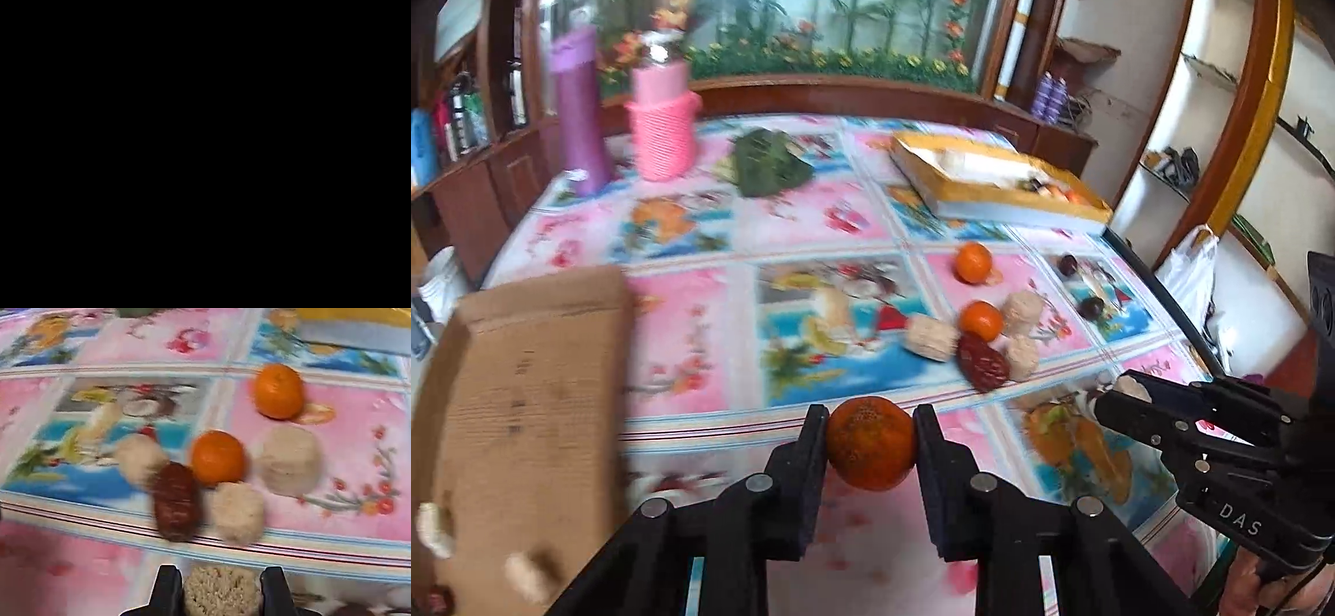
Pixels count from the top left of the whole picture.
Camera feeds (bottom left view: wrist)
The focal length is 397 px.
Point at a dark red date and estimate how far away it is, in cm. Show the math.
Location: (177, 502)
Endpoints: (151, 507), (203, 496)
Size in pixels = √((203 − 151)² + (507 − 496)²) = 53 px
True size ≈ 2.7 cm
Depth = focal length × true size ÷ size in pixels = 397 × 2.7 ÷ 53 = 20.2 cm
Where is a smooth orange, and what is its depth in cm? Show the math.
Location: (216, 456)
Endpoints: (188, 462), (246, 452)
Size in pixels = √((246 − 188)² + (462 − 452)²) = 59 px
True size ≈ 3.2 cm
Depth = focal length × true size ÷ size in pixels = 397 × 3.2 ÷ 59 = 21.5 cm
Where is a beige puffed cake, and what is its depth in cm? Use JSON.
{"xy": [222, 613], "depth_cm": 10.6}
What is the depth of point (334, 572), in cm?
18.2
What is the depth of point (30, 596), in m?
0.19
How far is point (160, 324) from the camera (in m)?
0.38
